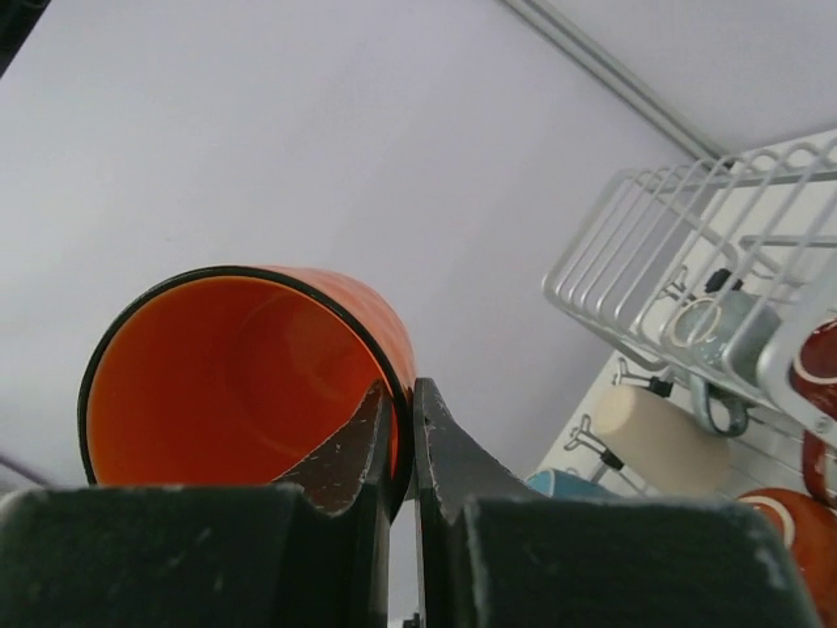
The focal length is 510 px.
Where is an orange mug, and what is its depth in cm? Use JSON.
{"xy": [233, 366], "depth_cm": 17.4}
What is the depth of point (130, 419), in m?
0.140
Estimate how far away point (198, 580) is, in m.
0.031
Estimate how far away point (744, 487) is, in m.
0.451
